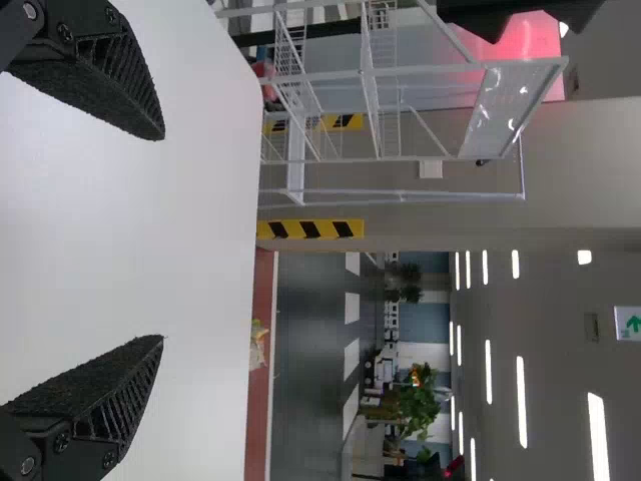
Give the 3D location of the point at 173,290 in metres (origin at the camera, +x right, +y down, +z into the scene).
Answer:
(-0.152, 0.056, 0.409)

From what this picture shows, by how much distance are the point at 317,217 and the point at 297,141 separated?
439 mm

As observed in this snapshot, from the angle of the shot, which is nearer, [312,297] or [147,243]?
[147,243]

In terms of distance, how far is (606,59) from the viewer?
10.856 feet

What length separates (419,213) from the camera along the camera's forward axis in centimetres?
210.3

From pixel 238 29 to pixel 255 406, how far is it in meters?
2.551

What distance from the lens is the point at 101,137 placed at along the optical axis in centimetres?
31.5

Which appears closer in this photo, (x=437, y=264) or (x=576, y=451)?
(x=576, y=451)

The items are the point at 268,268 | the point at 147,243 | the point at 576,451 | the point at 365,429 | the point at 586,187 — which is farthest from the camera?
the point at 365,429

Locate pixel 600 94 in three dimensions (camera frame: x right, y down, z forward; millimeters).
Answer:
(2452, -1241, 3400)

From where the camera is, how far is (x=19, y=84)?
24.8cm

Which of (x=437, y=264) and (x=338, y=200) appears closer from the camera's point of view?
(x=338, y=200)

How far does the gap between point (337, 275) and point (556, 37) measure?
13.971ft

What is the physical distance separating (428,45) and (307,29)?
816 mm

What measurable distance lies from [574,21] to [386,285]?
12095 millimetres

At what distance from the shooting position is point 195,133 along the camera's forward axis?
45.3 cm

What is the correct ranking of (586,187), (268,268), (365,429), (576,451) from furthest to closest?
(365,429)
(576,451)
(268,268)
(586,187)

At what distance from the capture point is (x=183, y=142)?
1.412ft

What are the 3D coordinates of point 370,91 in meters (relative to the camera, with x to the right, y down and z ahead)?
(0.171, -0.494, 1.338)

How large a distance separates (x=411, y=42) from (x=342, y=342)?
4949 mm

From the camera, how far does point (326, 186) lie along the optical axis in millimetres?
2256

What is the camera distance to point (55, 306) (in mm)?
272

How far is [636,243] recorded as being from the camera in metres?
2.211
